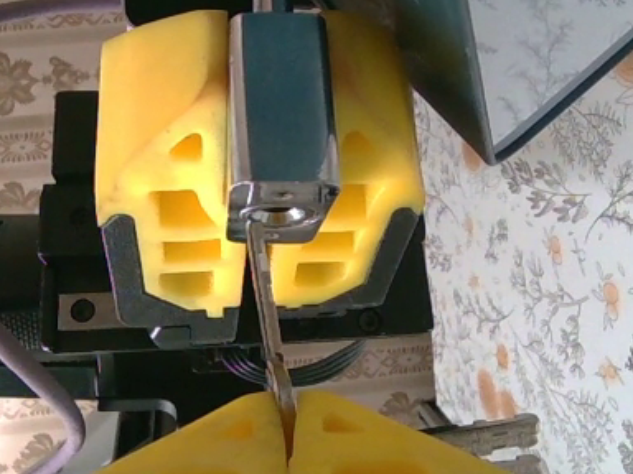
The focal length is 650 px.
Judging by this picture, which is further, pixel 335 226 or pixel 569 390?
pixel 569 390

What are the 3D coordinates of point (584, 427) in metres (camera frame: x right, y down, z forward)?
(0.156, 0.111, 0.395)

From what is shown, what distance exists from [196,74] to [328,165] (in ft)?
0.08

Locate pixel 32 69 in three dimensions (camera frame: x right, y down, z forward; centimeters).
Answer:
(-30.9, -18.1, 66.7)

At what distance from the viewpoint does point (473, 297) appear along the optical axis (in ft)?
1.80

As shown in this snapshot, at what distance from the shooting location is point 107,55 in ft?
0.36

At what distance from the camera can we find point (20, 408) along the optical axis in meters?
0.71

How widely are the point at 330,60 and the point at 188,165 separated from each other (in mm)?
27

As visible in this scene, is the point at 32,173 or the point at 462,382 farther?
the point at 32,173

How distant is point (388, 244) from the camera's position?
0.12 meters

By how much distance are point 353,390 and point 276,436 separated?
2.271 feet

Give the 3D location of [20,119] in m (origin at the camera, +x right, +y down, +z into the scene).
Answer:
(-0.322, -0.128, 0.672)

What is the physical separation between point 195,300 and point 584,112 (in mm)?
286

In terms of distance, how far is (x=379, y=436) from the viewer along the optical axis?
0.258 ft

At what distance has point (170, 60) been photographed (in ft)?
0.31

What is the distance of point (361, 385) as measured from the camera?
75.3cm

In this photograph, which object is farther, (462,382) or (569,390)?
(462,382)

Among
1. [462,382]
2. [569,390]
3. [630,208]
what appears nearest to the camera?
[630,208]

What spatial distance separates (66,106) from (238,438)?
116 mm

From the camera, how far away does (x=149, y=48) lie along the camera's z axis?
0.10 m

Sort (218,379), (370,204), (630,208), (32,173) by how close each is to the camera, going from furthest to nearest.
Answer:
(32,173) > (630,208) > (218,379) > (370,204)

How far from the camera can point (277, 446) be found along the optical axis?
0.250ft

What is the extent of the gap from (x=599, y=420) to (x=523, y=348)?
93mm
